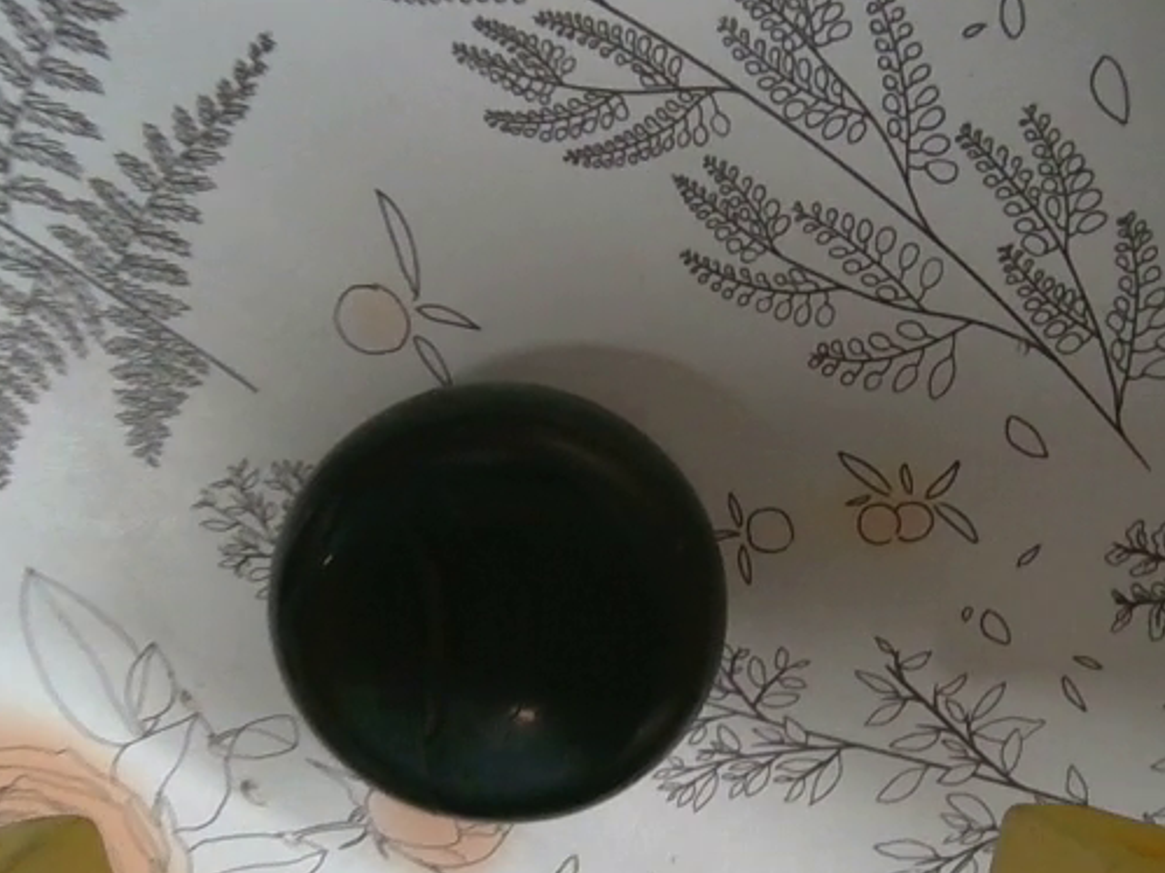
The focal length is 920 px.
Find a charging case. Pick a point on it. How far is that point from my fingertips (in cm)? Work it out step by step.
Where the fingertips would meet: at (553, 853), depth ≈ 9.3 cm
Charging case: at (498, 601), depth ≈ 9.5 cm
Forward = object depth - fingertip depth = 9.5 - 9.3 = 0.2 cm
Right of the fingertips ≈ -0.6 cm
Down from the fingertips ≈ -2.6 cm
Straight-line distance = √(forward² + right² + down²) = √(0.2² + (-0.6)² + (-2.6)²) = 2.7 cm
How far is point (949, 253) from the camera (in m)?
0.10
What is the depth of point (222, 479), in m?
0.11
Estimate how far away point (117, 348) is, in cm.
10.5
